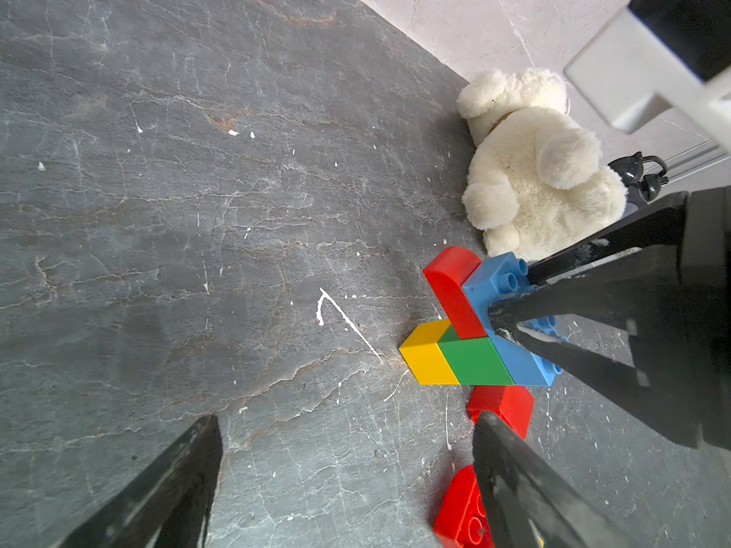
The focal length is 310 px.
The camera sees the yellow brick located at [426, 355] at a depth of 226mm.
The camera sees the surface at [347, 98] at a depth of 306mm.
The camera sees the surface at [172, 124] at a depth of 196mm.
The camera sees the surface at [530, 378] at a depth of 175mm.
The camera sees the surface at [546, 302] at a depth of 138mm.
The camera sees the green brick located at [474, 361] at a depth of 197mm.
